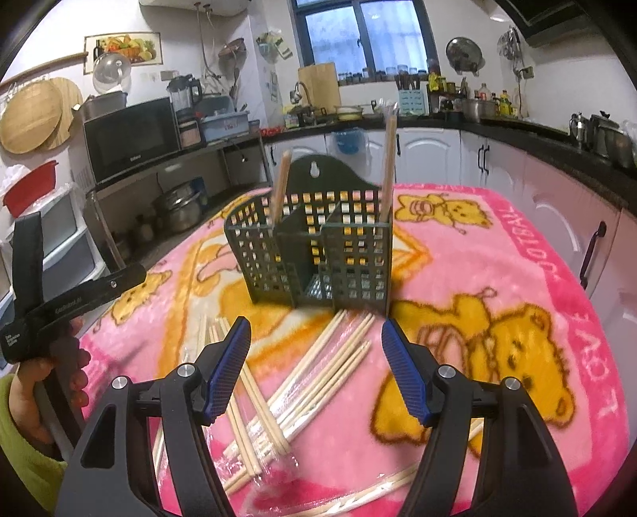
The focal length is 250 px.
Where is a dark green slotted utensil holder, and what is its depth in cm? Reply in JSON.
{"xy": [328, 252], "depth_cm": 23.0}
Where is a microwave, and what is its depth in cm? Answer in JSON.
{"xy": [124, 138], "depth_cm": 61.1}
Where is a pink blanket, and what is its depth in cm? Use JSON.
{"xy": [481, 289], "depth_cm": 24.8}
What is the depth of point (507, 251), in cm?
29.7
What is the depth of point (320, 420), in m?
0.166
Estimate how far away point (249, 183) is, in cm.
167.7
